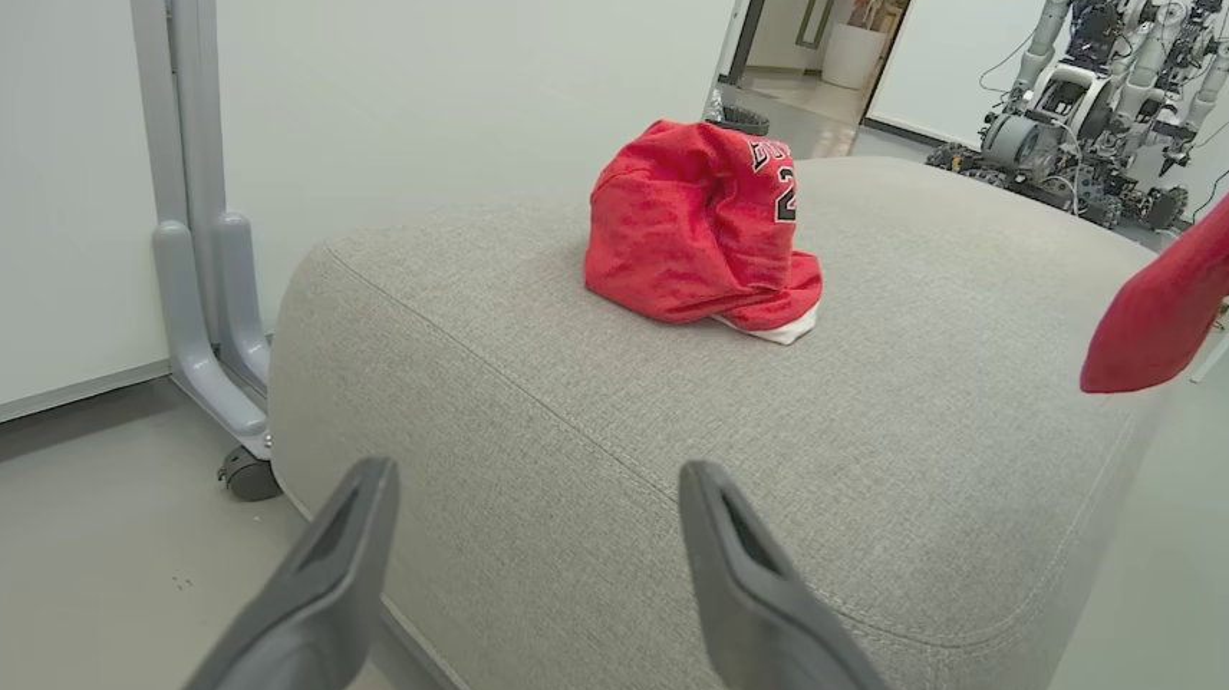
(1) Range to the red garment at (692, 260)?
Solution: around 0.398 m
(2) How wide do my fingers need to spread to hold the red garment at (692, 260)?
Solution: around 0.117 m
